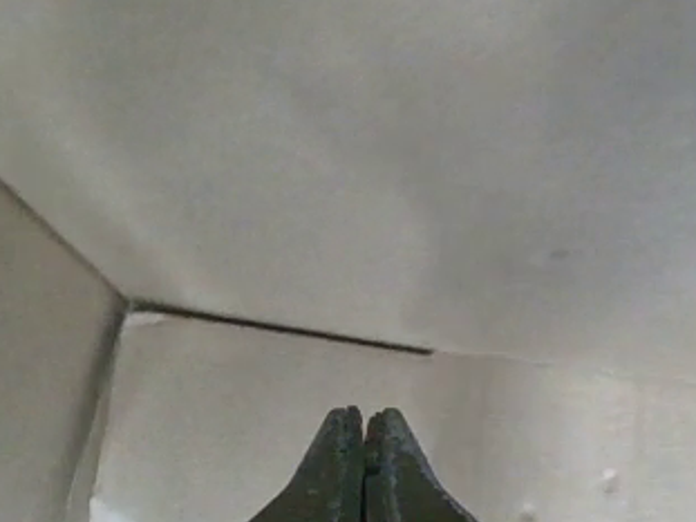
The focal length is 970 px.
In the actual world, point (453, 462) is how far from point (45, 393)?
0.075 m
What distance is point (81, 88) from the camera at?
0.112 m
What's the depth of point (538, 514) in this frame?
0.179 m
